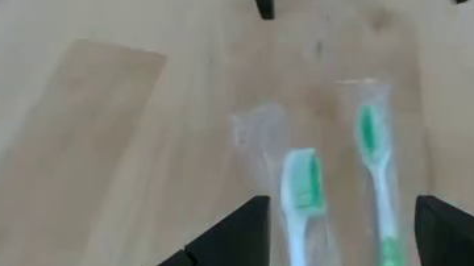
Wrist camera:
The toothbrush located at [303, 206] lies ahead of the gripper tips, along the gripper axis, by 2.6 in.
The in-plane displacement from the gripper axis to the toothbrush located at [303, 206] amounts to 0.4 in to the left and 1.4 in down.
